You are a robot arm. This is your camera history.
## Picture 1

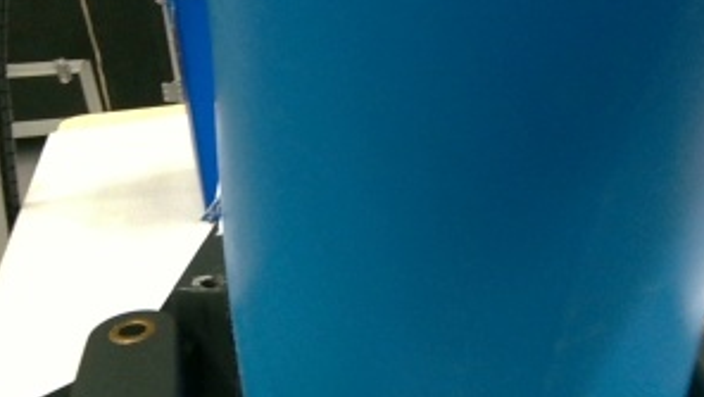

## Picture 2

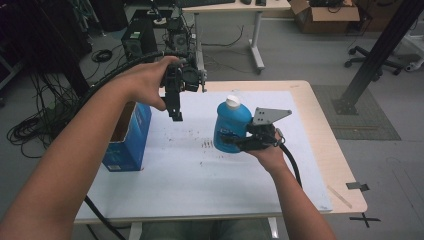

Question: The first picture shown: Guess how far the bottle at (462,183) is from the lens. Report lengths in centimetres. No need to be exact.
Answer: roughly 5 centimetres

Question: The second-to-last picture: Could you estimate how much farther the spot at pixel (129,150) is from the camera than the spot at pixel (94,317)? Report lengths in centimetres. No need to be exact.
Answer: roughly 19 centimetres

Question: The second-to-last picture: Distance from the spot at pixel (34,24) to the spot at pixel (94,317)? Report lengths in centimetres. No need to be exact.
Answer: roughly 167 centimetres

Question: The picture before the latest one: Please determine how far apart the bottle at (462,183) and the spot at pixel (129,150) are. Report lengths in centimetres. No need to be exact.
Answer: roughly 50 centimetres

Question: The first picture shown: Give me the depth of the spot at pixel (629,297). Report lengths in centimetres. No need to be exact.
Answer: roughly 5 centimetres

